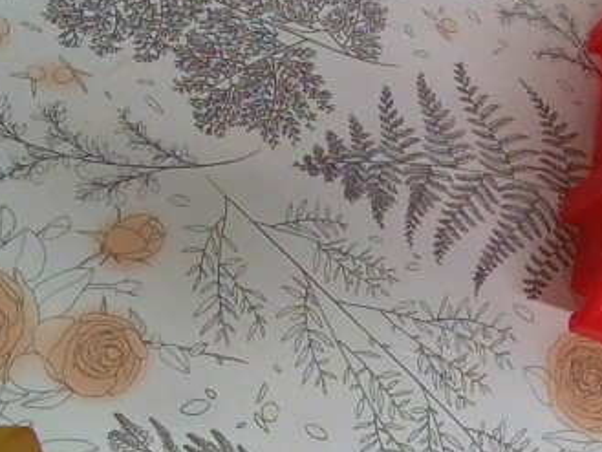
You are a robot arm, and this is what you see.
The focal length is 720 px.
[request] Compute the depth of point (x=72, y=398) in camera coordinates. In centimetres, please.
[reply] The estimated depth of point (x=72, y=398) from the camera is 23.0 centimetres.
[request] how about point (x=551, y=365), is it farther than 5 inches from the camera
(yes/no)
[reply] Yes.
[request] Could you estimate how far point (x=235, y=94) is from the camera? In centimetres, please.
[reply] The depth of point (x=235, y=94) is 27.7 centimetres.
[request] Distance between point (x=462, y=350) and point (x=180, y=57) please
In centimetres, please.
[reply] The real-world distance between point (x=462, y=350) and point (x=180, y=57) is approximately 15.3 centimetres.
